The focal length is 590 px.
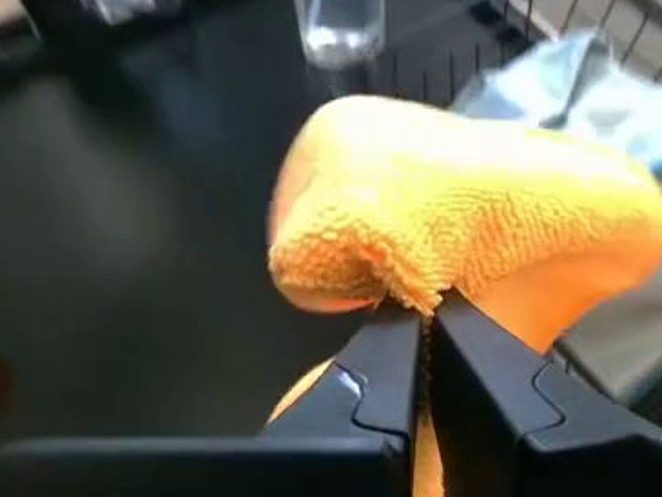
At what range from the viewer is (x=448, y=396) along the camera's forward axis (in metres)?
0.087

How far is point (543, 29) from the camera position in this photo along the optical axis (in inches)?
20.74

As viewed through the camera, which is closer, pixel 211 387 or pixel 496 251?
pixel 496 251

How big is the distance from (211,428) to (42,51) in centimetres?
40.9

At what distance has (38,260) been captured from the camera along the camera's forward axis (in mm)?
479

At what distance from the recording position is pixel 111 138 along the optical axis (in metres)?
0.534

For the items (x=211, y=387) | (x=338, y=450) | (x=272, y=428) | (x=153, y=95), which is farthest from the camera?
(x=153, y=95)

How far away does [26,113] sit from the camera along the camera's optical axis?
559 millimetres

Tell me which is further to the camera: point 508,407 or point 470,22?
point 470,22

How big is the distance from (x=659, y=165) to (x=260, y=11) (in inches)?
16.78

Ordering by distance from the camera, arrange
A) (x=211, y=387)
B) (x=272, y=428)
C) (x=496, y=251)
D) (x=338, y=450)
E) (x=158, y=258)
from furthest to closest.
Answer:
(x=158, y=258), (x=211, y=387), (x=496, y=251), (x=272, y=428), (x=338, y=450)

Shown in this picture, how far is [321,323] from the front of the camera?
1.401 ft

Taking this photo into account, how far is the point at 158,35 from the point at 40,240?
240 millimetres

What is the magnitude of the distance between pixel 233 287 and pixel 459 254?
353mm

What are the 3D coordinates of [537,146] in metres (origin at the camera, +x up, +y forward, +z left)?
(0.022, 0.125, -0.045)

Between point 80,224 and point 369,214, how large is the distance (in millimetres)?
440

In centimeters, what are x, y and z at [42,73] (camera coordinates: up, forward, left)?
(16.9, 58.3, 27.7)

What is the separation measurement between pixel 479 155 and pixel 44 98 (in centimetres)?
55.1

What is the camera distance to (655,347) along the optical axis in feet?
1.172

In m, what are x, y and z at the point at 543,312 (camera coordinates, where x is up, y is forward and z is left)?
(-0.014, 0.129, -0.047)

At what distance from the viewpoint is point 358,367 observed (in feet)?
0.245

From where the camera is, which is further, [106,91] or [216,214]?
[106,91]

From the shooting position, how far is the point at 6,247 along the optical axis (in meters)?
0.488
